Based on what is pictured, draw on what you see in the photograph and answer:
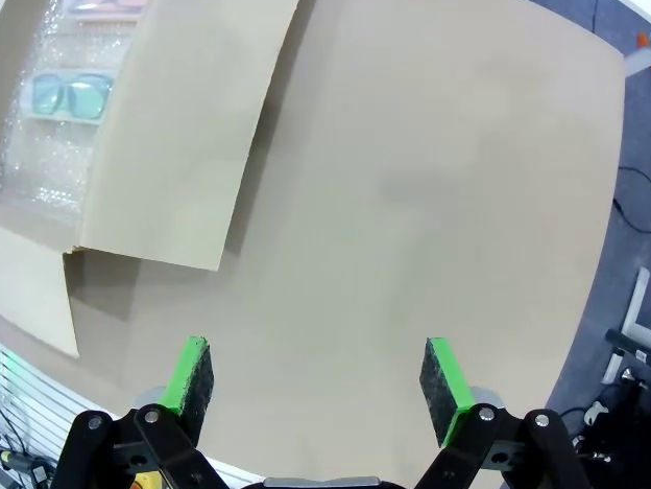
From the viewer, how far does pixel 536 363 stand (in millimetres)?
339

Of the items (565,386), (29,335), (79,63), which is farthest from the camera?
(565,386)

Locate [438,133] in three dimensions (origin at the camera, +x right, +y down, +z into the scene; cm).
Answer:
(10.6, -10.4, 33.3)

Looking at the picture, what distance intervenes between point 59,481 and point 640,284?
5.464 ft

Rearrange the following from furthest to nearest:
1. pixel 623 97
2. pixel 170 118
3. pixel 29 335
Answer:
pixel 29 335
pixel 623 97
pixel 170 118

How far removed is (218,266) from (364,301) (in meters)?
0.137

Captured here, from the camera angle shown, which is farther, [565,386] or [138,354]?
[565,386]

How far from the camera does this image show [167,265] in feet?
1.183

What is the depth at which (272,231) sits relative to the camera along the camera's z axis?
1.149ft

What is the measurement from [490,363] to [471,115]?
0.801 ft

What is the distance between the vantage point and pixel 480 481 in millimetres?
356

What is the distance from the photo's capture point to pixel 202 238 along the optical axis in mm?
311

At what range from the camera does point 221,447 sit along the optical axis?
37.5 cm

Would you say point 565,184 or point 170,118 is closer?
point 170,118

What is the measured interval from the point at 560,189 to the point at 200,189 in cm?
34.0

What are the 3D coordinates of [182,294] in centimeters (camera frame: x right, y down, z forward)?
(-14.5, 5.0, 36.2)

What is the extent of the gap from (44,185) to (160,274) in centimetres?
19.6

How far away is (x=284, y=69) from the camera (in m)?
0.339

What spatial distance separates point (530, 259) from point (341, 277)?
0.614ft

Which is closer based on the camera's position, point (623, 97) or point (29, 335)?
point (623, 97)

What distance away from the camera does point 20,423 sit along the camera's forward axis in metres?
0.570

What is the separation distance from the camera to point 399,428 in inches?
14.03

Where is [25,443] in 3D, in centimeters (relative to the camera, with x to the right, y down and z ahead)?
(-68.6, 44.9, 57.4)
